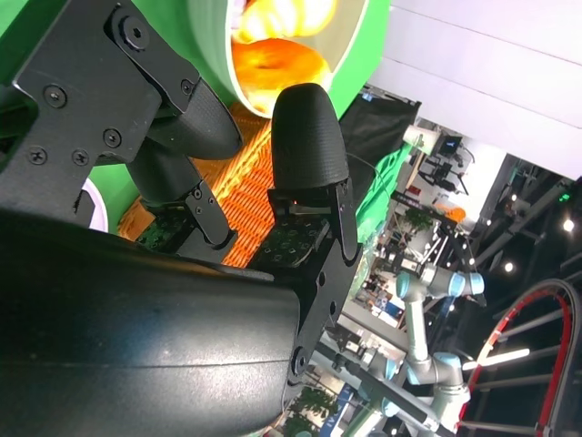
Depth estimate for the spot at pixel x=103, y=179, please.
12.5 in

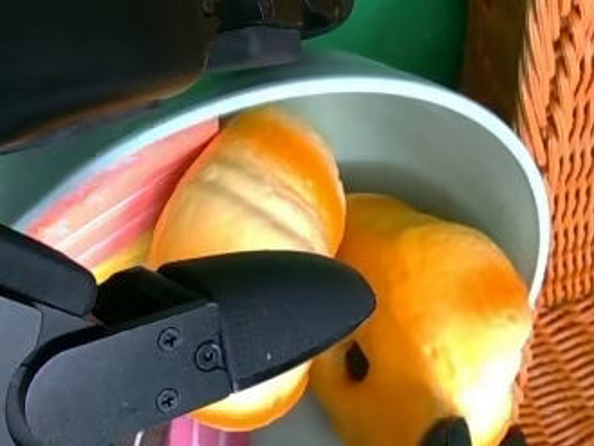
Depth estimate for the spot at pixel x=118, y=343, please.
4.5 in

